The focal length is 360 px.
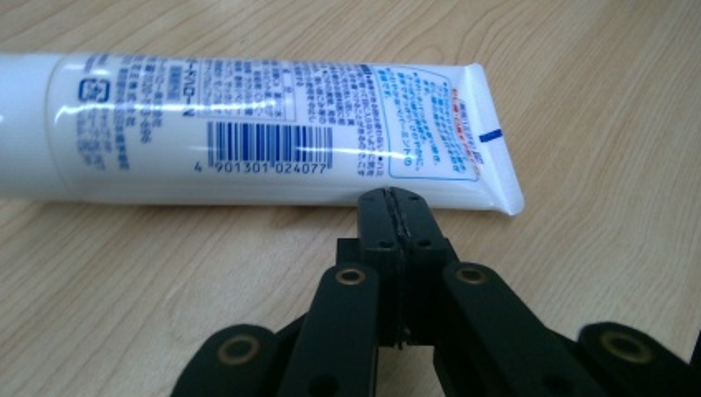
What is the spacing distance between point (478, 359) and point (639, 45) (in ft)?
0.597

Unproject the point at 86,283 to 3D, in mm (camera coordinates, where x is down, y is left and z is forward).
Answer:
(25, 75, 101)

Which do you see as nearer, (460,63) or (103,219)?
(103,219)

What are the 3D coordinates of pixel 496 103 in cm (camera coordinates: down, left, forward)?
(-3.7, -5.8, 14.1)

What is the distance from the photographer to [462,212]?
122mm

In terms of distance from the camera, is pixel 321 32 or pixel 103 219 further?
pixel 321 32

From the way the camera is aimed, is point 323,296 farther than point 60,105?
No

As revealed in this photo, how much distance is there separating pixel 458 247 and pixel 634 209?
0.071 meters

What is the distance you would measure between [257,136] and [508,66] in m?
0.111

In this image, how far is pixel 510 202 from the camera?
0.118m

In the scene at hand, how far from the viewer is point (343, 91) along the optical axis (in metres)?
0.109

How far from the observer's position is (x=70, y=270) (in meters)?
0.102

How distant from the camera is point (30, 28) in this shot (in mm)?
129

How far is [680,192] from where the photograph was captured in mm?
136

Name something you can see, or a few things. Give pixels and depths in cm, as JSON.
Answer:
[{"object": "tube", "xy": [248, 124], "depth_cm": 9.7}]

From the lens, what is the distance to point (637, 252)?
0.408ft

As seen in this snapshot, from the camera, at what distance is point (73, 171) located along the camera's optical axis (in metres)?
0.092

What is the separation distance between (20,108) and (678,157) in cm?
21.9
